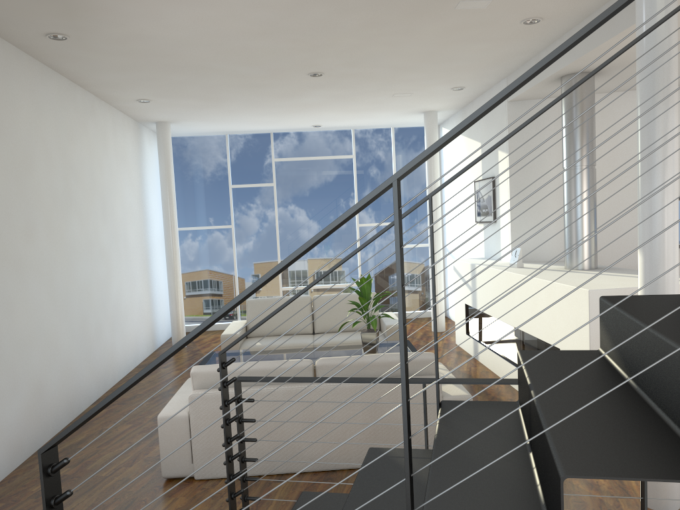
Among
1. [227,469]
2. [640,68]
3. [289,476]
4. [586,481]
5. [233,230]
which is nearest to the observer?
[227,469]

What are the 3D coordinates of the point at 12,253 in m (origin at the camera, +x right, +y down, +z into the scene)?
(-1.86, -0.10, 3.34)

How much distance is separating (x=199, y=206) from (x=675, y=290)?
5.86m

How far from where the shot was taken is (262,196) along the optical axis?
7319mm

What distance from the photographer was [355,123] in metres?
6.90

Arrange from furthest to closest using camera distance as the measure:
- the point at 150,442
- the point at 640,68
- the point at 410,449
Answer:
1. the point at 150,442
2. the point at 640,68
3. the point at 410,449

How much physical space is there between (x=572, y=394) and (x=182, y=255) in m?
6.45

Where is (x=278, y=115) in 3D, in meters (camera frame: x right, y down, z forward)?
(-0.64, -1.61, 6.11)

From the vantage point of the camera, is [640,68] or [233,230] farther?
[233,230]

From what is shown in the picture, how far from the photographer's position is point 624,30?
3.13m

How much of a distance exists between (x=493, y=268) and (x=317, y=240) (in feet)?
12.4

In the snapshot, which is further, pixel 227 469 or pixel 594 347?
pixel 594 347

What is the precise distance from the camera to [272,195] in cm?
732

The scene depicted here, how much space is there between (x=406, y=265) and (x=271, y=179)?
2.01 meters

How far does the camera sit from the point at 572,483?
2.73 meters

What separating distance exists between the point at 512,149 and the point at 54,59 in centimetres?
352

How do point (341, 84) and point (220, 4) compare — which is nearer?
point (220, 4)

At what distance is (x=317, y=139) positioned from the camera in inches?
288

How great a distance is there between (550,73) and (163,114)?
142 inches

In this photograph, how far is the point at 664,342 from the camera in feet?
3.90

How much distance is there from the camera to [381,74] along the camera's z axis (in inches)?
182

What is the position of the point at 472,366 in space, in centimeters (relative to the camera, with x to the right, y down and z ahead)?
(111, 81, 493)

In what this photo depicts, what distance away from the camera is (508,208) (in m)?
5.06
